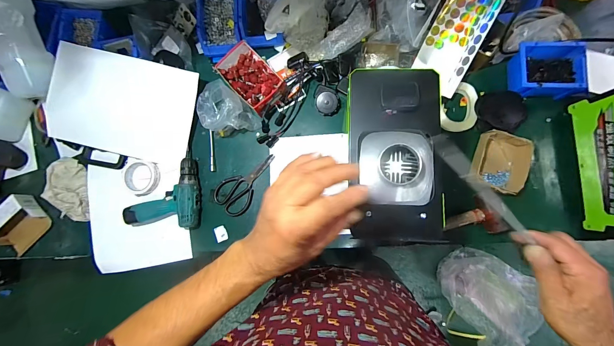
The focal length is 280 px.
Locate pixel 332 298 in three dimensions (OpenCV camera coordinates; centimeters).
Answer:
(3.3, 16.5, 37.1)

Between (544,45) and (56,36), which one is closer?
(544,45)

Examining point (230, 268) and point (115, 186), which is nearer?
point (230, 268)

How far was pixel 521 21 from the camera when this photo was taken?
2.327ft

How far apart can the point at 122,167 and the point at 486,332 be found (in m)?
1.356

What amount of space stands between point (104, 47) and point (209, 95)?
0.350 m

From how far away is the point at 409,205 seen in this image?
418mm

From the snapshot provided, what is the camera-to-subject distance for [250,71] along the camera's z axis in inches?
30.58

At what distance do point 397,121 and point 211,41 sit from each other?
0.620 metres

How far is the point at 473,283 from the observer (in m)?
1.123

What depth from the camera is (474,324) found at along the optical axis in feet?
3.507

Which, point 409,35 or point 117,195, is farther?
point 117,195

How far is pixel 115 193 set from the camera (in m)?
0.790

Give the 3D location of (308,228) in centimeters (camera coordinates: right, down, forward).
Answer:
(0.1, 5.3, 27.1)

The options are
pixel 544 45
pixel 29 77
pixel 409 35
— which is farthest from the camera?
pixel 29 77

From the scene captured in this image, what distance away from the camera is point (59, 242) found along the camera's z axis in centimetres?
77.2

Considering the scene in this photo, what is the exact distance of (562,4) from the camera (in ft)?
2.518

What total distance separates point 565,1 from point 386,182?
82.6cm

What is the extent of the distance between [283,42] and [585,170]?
81.6 cm

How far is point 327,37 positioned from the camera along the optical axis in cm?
76.3

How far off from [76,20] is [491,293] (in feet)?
5.547

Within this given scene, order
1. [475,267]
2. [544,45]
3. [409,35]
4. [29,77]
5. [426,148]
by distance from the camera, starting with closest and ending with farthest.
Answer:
1. [426,148]
2. [409,35]
3. [544,45]
4. [29,77]
5. [475,267]

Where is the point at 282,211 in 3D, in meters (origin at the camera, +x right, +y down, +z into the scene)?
(-0.024, 0.038, 0.276)
